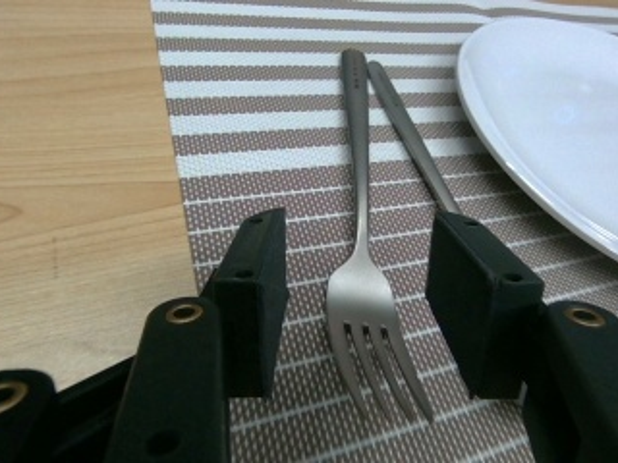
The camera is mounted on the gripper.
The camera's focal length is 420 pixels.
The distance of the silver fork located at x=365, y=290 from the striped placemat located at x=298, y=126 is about 3in.
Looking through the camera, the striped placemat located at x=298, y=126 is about 7in away.
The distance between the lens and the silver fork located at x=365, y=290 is 6in.
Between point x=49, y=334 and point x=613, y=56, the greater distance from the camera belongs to point x=613, y=56.
